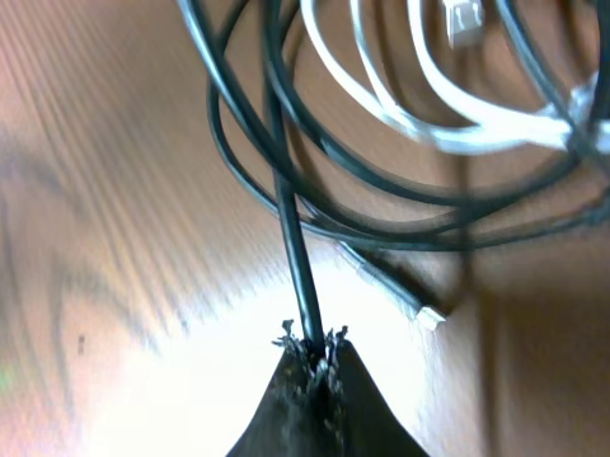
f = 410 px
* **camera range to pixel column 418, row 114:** 0.142 meters.
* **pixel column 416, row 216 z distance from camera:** 0.140 meters.
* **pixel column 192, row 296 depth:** 0.177 meters.
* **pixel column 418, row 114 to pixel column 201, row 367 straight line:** 0.132 meters.
